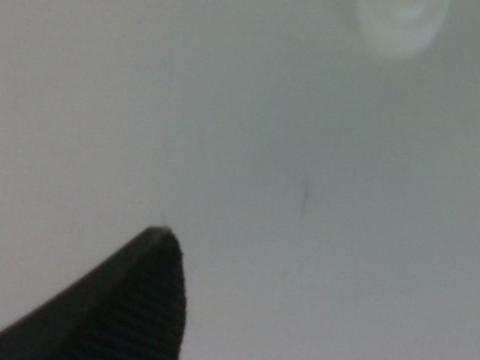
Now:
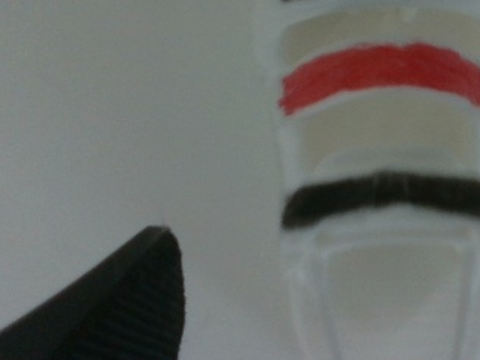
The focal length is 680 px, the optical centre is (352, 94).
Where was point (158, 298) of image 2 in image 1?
on the gripper
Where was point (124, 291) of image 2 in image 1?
on the gripper
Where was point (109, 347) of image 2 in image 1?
on the gripper
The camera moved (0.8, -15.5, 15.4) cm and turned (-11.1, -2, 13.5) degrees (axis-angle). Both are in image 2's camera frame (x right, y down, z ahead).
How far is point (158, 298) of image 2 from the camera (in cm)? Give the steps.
Match in image 1: it moves with the camera, so can't triangulate
Depth by eye ≈ 10.3 cm
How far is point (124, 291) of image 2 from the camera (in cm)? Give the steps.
Match in image 1: it moves with the camera, so can't triangulate
Depth by eye ≈ 9.1 cm
